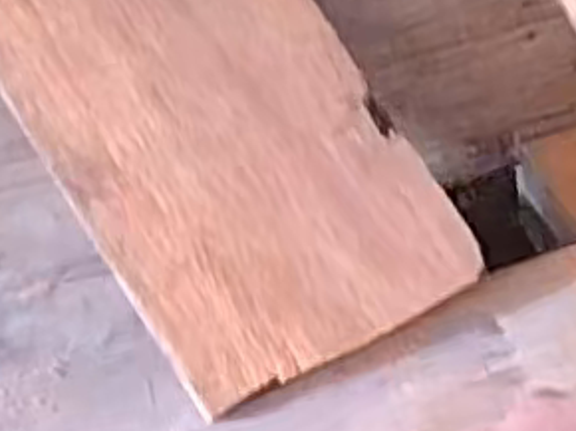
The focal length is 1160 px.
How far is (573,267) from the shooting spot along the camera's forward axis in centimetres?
41.5

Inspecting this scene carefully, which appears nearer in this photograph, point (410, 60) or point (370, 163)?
point (370, 163)

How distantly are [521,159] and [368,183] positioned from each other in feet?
0.342

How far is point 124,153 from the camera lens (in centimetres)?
40.0

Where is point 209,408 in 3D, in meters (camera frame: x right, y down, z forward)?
(-0.025, 0.063, 0.388)

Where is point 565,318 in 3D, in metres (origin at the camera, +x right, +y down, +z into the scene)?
(0.096, 0.036, 0.397)

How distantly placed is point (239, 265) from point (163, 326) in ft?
0.105

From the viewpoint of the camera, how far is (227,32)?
0.413m

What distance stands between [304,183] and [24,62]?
0.102 meters

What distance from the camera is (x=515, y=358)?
0.391 metres

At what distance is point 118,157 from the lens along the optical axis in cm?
40.0

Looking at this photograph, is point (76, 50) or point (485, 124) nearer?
point (76, 50)

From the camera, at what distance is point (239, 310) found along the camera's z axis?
1.295 feet

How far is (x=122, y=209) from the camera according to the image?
0.397 m

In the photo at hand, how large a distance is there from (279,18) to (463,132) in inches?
4.21

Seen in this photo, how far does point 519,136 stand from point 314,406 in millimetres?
158

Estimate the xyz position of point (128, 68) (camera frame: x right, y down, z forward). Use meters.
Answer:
(-0.055, -0.051, 0.407)

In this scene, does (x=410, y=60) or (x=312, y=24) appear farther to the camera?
(x=410, y=60)

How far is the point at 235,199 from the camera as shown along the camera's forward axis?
0.403 meters

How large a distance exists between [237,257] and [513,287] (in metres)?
0.100
